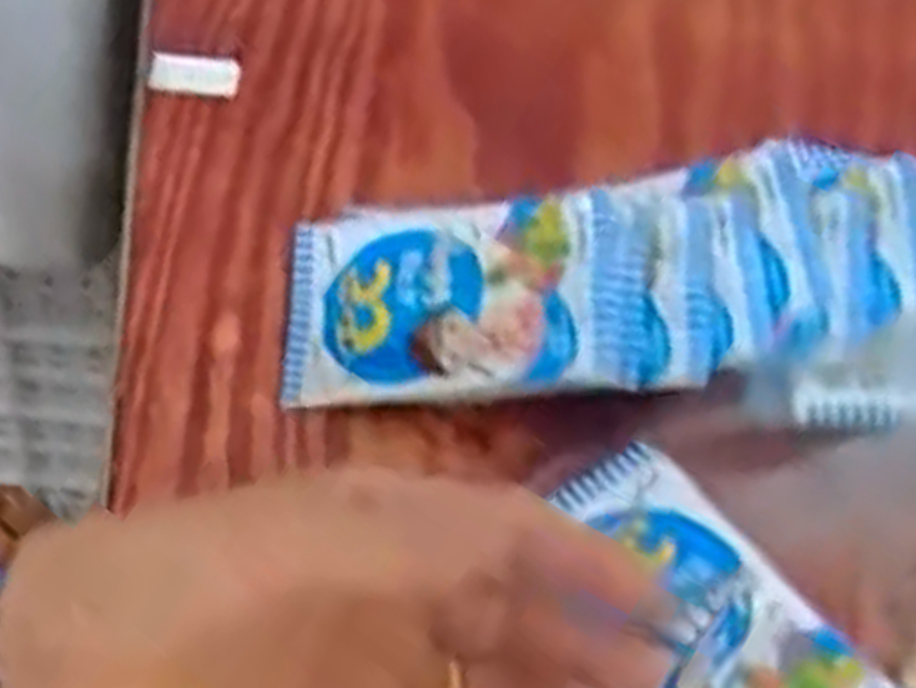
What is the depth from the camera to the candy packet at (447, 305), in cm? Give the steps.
Opposite edges: (283, 341), (576, 325)
Physical size across the view ≈ 9.2 cm
Apparent size = sqrt((576 - 283)^2 + (341 - 325)^2) = 293 px
Focal length ≈ 1380 px
Depth = focal length * physical size / apparent size = 1380 * 9.2 / 293 = 43.3 cm
